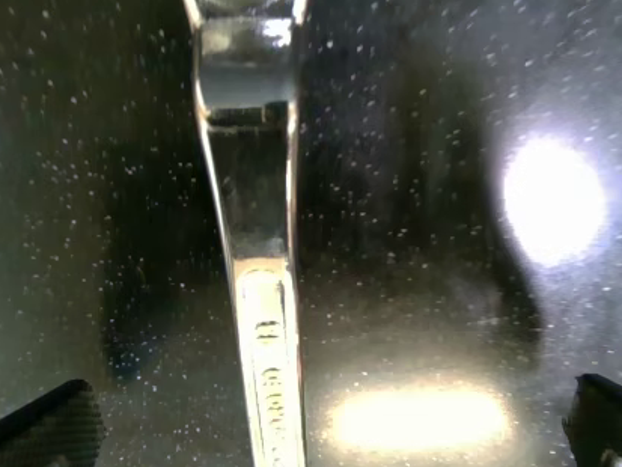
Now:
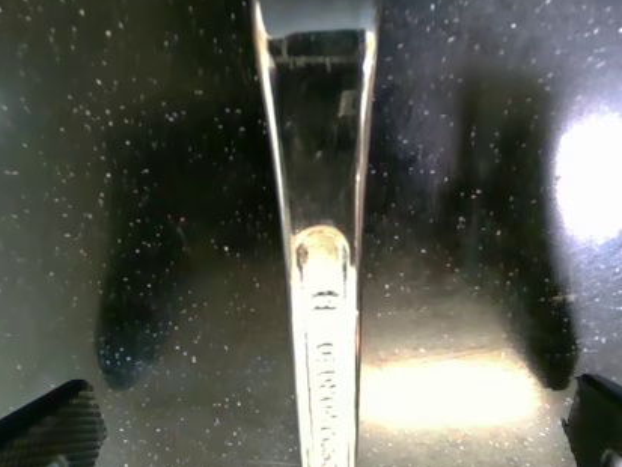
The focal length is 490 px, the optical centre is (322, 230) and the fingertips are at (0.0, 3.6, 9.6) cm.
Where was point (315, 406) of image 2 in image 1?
[265, 428]
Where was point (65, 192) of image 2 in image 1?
[34, 237]
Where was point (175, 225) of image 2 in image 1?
[135, 264]
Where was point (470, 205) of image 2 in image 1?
[398, 242]
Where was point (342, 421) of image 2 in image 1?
[291, 441]
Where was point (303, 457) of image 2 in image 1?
out of view
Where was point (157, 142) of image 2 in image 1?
[117, 192]
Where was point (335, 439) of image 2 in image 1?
[285, 459]
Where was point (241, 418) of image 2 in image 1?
[200, 443]
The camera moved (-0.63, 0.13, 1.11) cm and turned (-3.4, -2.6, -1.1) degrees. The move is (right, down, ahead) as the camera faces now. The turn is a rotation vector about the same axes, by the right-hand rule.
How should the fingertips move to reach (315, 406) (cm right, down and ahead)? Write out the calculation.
Same point in image 1: (265, 428)
Lens distortion: small
Without the rotation = (265, 428) rotated by (3.4, 2.6, 1.1) degrees = (285, 393)
Disparity in x = 285 - 315 = -30 px
Pixels from centre = 285 - 322 = -37 px
Depth = (focal length × move right - pixels from centre × move ahead) / disparity = (490 × (-0.63) - (-37) × 1.11) / (-30) = (-308.7 - (-41.07)) / (-30) = -267.63 / (-30) = 8.9 cm
Right of the camera = (x - centre x) × depth / focal length = (315 - 322) × 8.9 / 490 = -0.1 cm
Down from the camera = (y - centre y) × depth / focal length = (406 - 230) × 8.9 / 490 = 3.2 cm
Offset = (right, down, depth) - fingertips = (-0.1, 3.2, 8.9) - (0.0, 3.6, 9.6) = (-0.1, -0.4, -0.7) cm
If I closed now, would that point be between the fingertips? yes
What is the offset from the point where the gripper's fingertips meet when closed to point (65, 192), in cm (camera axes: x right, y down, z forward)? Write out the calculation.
Same point in image 1: (34, 237)
Lens distortion: small
Without the rotation = (34, 237) rotated by (3.4, 2.6, 1.1) degrees = (63, 203)
Disparity in y = 203 - 192 = 11 px
Pixels from centre = 203 - 230 = -27 px
Depth = (focal length × move down - pixels from centre × move ahead) / disparity = (490 × 0.13 - (-27) × 1.11) / 11 = (63.7 - (-29.97)) / 11 = 93.67 / 11 = 8.5 cm
Right of the camera = (x - centre x) × depth / focal length = (65 - 322) × 8.5 / 490 = -4.5 cm
Down from the camera = (y - centre y) × depth / focal length = (192 - 230) × 8.5 / 490 = -0.7 cm
Offset = (right, down, depth) - fingertips = (-4.5, -0.7, 8.5) - (0.0, 3.6, 9.6) = (-4.5, -4.3, -1.1) cm
If I closed now, would that point be between the fingertips? no
